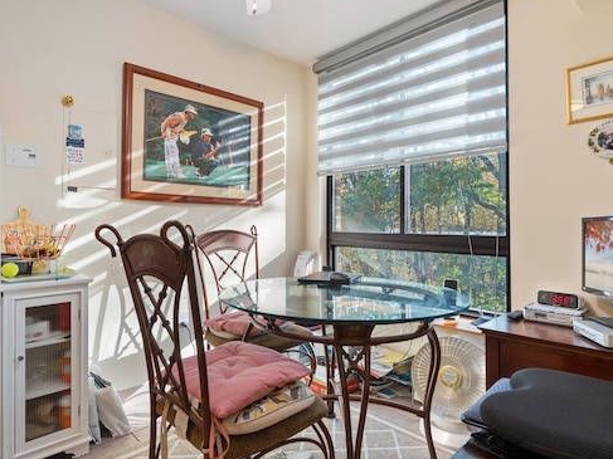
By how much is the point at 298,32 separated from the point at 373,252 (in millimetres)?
1748

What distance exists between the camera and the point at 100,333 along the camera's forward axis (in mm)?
2130

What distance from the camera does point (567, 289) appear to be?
80.6 inches

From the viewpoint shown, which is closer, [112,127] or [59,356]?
[59,356]

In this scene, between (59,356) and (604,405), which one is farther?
(59,356)

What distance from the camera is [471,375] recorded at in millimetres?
1983

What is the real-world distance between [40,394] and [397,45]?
2.97 meters

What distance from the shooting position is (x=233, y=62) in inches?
110

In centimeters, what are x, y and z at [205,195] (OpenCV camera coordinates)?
(-73, -24, 262)

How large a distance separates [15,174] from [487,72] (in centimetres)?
270

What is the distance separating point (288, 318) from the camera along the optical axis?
120cm

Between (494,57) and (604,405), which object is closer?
(604,405)

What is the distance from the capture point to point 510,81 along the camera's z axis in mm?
2233

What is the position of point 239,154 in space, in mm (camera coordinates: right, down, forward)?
(-522, -583, 2842)

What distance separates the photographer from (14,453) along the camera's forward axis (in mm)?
1473

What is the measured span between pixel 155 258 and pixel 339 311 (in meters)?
0.64

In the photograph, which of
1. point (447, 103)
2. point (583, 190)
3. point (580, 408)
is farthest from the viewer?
point (447, 103)

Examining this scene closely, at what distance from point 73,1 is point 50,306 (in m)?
1.70

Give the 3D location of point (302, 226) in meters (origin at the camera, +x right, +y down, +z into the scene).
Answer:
(-0.04, -0.02, 3.38)

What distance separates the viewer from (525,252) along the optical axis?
2193 millimetres

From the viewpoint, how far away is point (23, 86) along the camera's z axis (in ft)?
6.01

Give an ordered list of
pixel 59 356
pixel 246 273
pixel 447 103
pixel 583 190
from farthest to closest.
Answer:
pixel 246 273
pixel 447 103
pixel 583 190
pixel 59 356

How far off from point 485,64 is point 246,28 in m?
1.59
